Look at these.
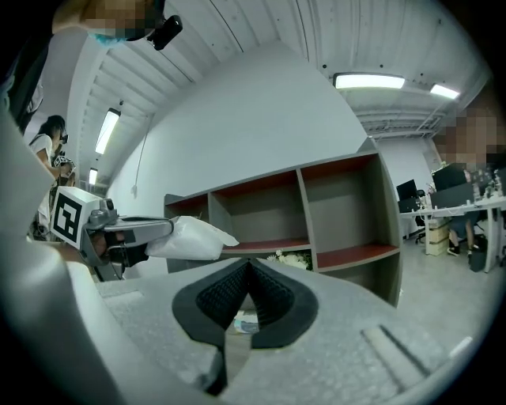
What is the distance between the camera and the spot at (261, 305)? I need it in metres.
0.083 metres

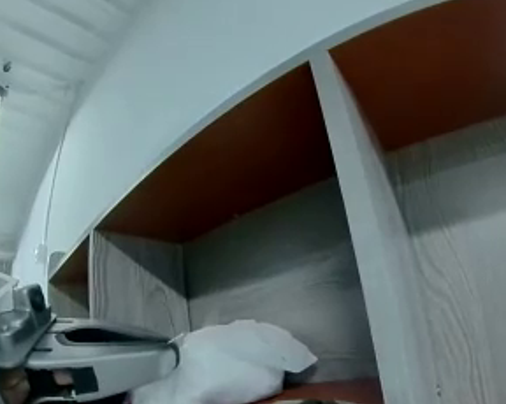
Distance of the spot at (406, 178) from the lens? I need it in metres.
0.210 metres

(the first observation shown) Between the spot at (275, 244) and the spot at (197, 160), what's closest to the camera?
The spot at (275, 244)

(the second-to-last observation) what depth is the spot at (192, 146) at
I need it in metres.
0.670 metres

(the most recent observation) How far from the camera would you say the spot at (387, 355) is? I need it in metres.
0.076 metres

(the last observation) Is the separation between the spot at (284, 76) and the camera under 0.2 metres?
Yes

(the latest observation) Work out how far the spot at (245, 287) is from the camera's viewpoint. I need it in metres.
0.299 metres

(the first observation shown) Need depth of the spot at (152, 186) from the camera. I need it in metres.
0.805 metres

